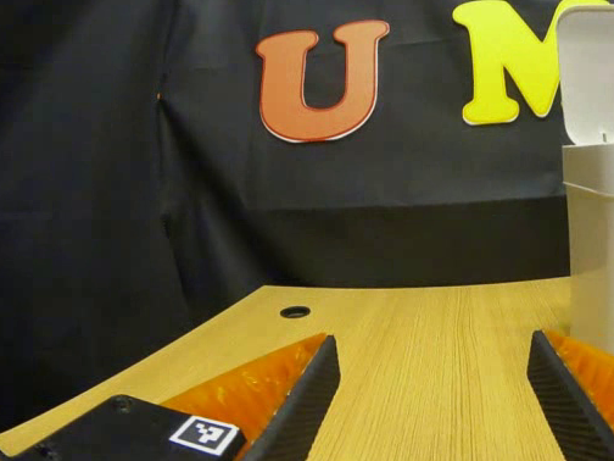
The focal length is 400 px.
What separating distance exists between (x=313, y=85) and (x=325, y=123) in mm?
95

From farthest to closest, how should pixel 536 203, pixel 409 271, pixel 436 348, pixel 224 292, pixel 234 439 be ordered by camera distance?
pixel 224 292, pixel 409 271, pixel 536 203, pixel 436 348, pixel 234 439

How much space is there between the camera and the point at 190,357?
49.6 centimetres

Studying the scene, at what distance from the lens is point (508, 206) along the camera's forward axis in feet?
2.02

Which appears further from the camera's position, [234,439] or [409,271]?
[409,271]

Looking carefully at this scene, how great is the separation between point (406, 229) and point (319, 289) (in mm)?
212

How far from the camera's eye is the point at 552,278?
62.0cm

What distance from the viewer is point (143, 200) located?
82.4cm

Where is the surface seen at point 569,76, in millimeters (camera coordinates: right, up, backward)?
(270, 186, -312)

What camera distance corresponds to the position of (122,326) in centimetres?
77.2

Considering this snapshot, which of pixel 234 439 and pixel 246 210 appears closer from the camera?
pixel 234 439

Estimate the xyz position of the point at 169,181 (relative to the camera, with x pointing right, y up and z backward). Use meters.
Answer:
(-0.320, 0.113, -0.852)

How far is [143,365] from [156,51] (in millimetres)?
741

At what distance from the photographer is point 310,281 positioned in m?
0.82

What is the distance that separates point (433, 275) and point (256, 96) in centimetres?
54.5

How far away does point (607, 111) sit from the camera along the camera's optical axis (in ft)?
0.99

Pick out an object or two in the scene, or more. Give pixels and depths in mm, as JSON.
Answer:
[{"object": "wooden desktop", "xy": [418, 342], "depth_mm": 477}]

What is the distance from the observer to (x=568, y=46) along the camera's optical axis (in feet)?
0.99
